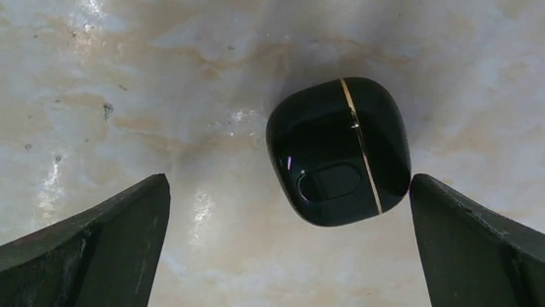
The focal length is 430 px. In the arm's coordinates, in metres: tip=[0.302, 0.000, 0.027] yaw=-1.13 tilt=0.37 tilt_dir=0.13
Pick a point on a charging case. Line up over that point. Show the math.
Charging case: pixel (339, 152)
Going straight down, the gripper lands at: (289, 182)
Error right in the image ~ 0.015 m
Error up in the image ~ 0.018 m
Image right, in the arm's axes = (cos(yaw), sin(yaw)) = (cos(-1.13), sin(-1.13)) = (0.427, -0.904)
Image up, in the arm's axes = (-sin(yaw), cos(yaw)) = (0.904, 0.427)
Move = error right * image right + error up * image up = 0.015 * (0.427, -0.904) + 0.018 * (0.904, 0.427) = (0.023, -0.006) m
New position = tip + move = (0.302, 0.000) + (0.023, -0.006) = (0.325, -0.006) m
Length of the move = sqrt(0.023**2 + (-0.006)**2) = 0.024 m
Already lined up (within 0.02 m)? 0.024 >= 0.02, so no
